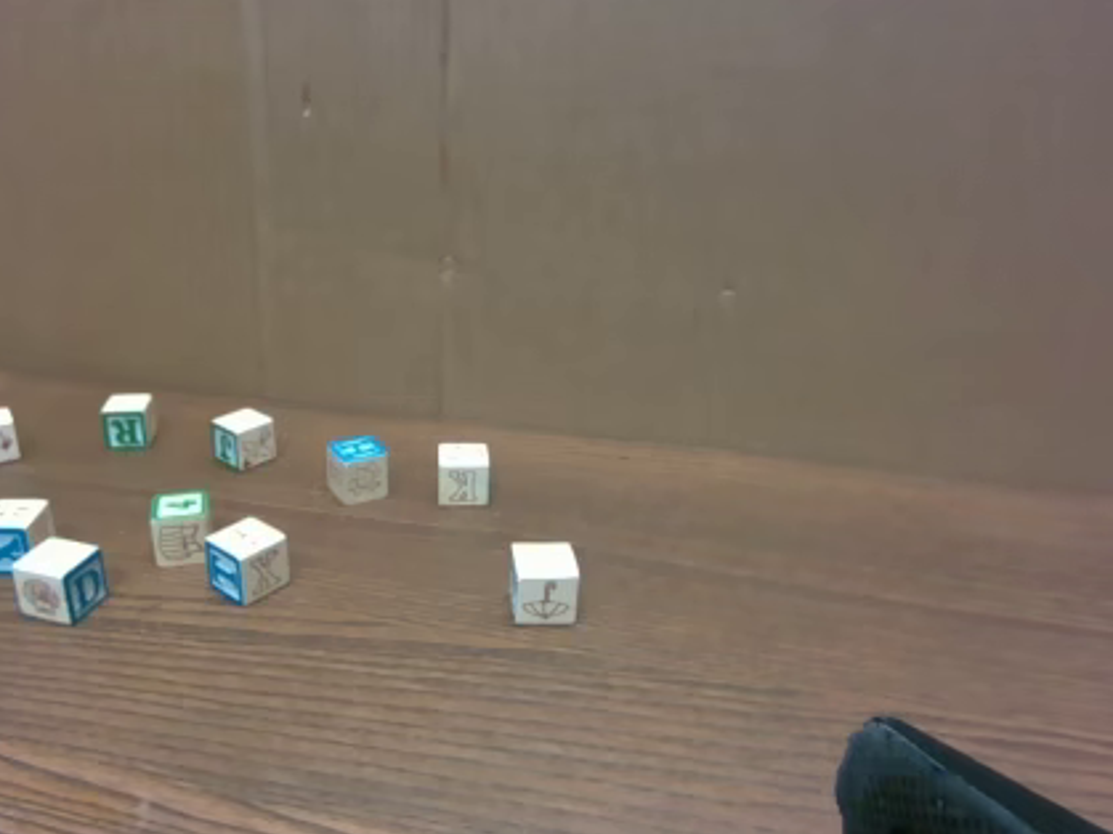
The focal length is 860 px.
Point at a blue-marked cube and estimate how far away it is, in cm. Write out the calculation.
Location: (17, 524)
Edge pixels: (11, 500), (11, 569)
Apparent size = 569 - 500 = 69 px
Physical size ~ 3.8 cm
Distance from the camera = focal length * physical size / apparent size = 860 * 3.8 / 69 = 47.4 cm
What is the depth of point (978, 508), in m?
0.535
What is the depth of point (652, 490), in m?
0.557
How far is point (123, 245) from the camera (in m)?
0.690
